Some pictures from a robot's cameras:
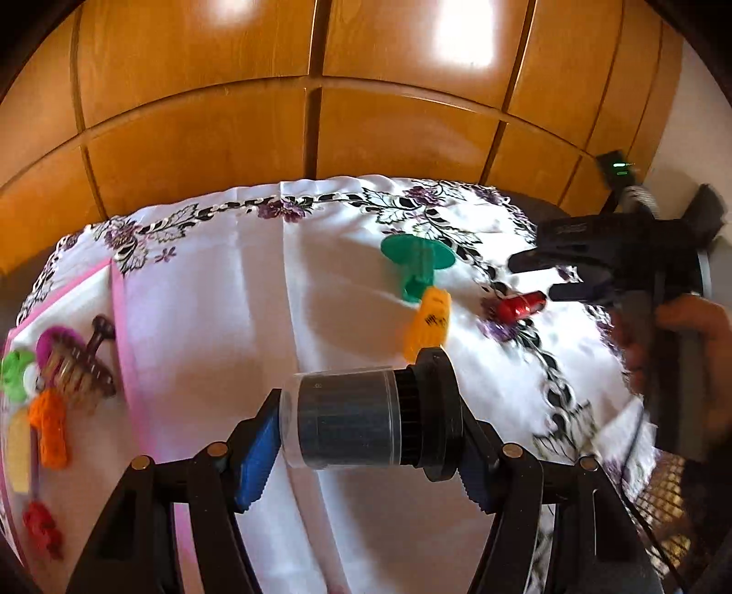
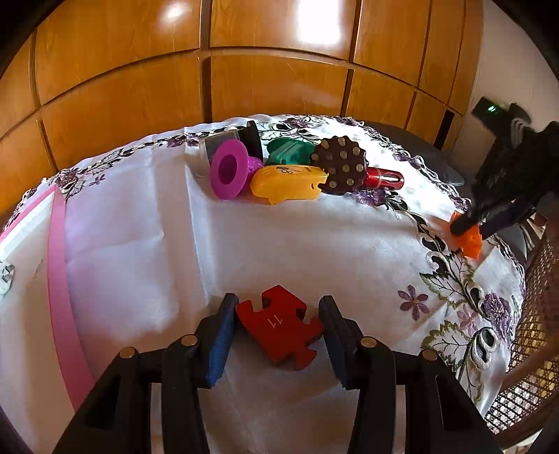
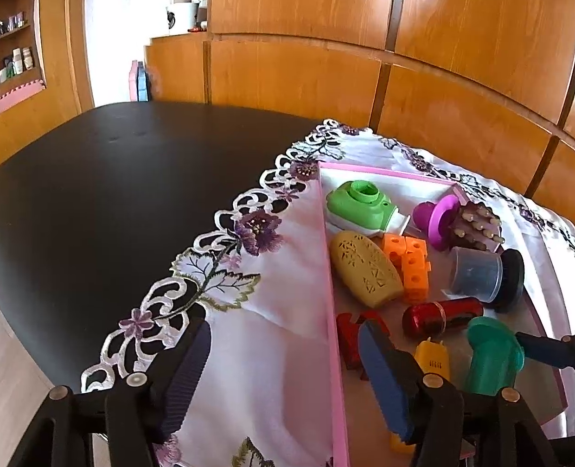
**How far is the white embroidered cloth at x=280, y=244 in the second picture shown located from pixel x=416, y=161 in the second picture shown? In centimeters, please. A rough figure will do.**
Around 34 cm

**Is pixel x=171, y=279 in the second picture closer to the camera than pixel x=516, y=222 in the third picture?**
Yep

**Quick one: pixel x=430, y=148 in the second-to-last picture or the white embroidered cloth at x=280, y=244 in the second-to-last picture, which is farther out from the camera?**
Pixel x=430, y=148 in the second-to-last picture

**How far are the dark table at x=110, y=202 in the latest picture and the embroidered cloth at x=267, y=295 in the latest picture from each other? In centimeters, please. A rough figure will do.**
Around 23 cm

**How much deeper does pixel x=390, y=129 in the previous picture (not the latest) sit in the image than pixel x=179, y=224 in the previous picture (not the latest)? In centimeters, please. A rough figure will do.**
Around 31 cm

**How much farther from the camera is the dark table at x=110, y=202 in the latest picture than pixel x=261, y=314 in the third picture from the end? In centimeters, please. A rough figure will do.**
8 cm

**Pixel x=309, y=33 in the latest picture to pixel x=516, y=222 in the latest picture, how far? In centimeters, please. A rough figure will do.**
Around 48 cm

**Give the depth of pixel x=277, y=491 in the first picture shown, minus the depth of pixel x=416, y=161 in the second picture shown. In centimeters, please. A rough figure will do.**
-19 cm

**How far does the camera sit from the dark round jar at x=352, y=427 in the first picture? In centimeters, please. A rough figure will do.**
Around 9 cm

